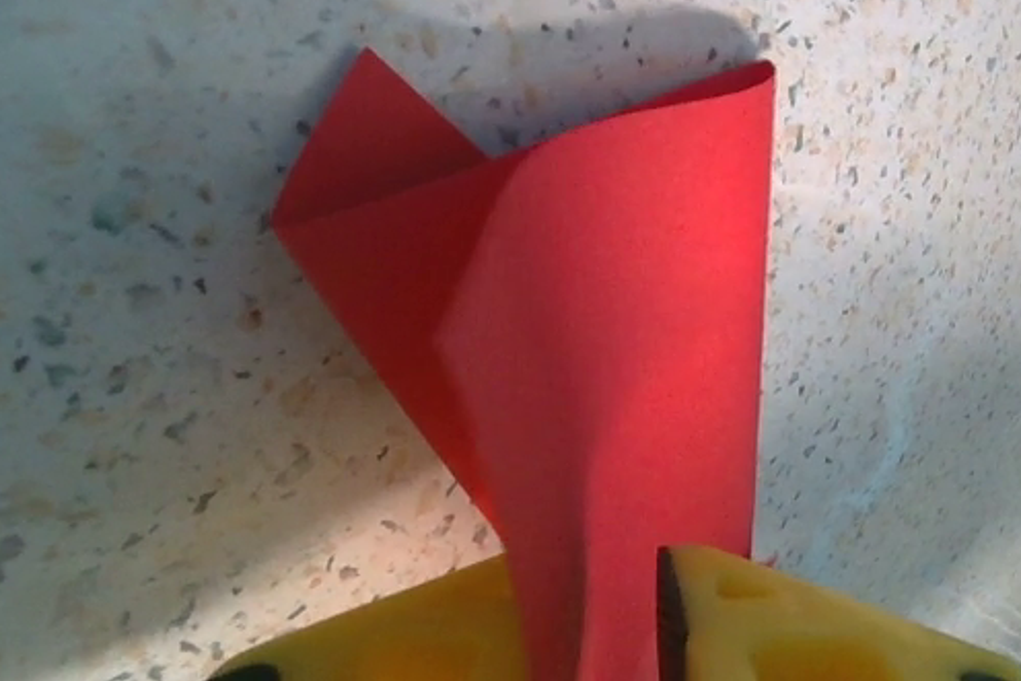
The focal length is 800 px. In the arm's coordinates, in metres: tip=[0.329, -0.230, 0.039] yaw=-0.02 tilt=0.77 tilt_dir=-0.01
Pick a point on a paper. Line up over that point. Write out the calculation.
Paper: pixel (608, 332)
Going straight down, the gripper lands at: (497, 485)
Offset right in the image ~ 0.020 m
Offset up in the image ~ 0.016 m
Image right, in the arm's axes = (cos(yaw), sin(yaw)) = (cos(-0.02), sin(-0.02)) = (1.000, -0.020)
Image up, in the arm's axes = (-sin(yaw), cos(yaw)) = (0.020, 1.000)
Move = offset right * image right + offset up * image up = 0.020 * (1.000, -0.020) + 0.016 * (0.020, 1.000) = (0.020, 0.016) m
Target = tip + move = (0.329, -0.230) + (0.020, 0.016) = (0.349, -0.214) m
Length of the move = sqrt(0.020**2 + 0.016**2) = 0.026 m
Lined up to begin with (within 0.02 m)? 0.026 >= 0.02, so no
